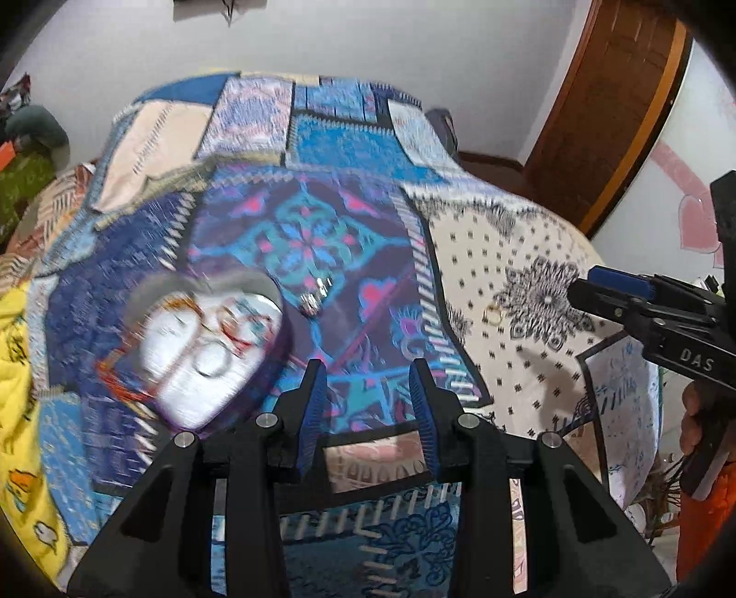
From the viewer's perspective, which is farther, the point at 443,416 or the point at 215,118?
the point at 215,118

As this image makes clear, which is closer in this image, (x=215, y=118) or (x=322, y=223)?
(x=322, y=223)

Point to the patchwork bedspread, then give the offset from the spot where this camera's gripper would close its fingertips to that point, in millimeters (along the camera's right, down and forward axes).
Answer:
(529, 396), offset (123, 42, 51)

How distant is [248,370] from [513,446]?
4.58 inches

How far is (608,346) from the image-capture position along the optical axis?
17.3cm

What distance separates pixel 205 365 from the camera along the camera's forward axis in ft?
0.41

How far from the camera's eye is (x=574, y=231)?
0.31 m

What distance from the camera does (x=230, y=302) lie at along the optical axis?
15.3 centimetres

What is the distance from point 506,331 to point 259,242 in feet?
0.70

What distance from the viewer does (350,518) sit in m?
0.11

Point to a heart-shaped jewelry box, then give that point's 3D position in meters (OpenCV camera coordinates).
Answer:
[203, 350], at (-0.088, 0.029, 0.129)

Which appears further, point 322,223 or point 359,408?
point 322,223

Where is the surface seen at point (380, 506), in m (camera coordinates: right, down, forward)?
(0.006, 0.111, 0.119)

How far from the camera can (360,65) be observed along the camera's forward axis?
3.392 feet

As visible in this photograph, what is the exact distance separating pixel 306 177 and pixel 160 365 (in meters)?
0.21

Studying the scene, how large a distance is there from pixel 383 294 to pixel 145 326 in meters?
0.16

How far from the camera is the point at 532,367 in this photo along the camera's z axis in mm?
195

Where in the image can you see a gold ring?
(493,315)

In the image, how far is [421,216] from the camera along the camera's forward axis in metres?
0.25

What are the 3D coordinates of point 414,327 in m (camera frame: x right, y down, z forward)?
(0.033, 0.023, 0.205)
